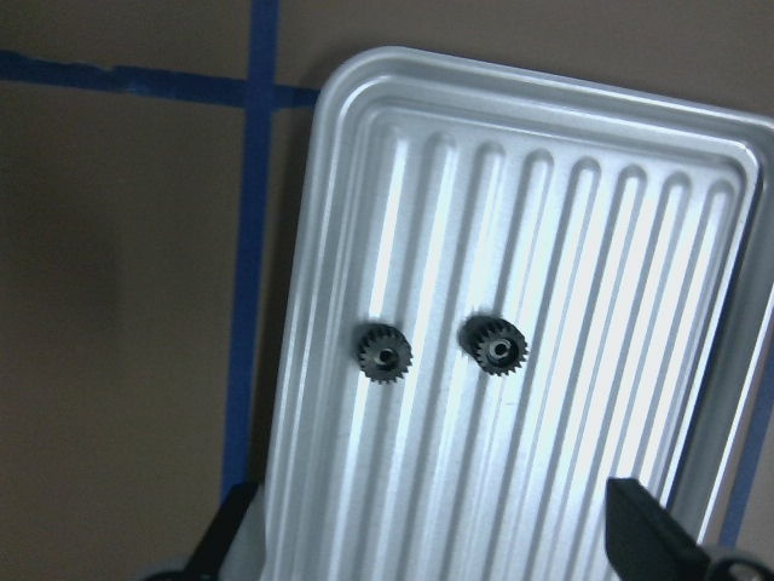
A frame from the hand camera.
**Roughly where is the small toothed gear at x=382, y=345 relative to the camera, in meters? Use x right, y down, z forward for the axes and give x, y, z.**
(-0.003, 0.021, 0.219)

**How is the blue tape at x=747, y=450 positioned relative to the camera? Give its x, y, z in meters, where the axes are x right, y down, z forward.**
(0.169, 0.076, 0.264)

